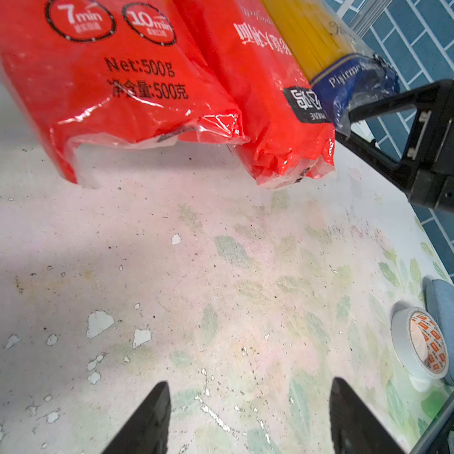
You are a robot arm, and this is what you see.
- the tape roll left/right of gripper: right
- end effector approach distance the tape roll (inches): 8.4
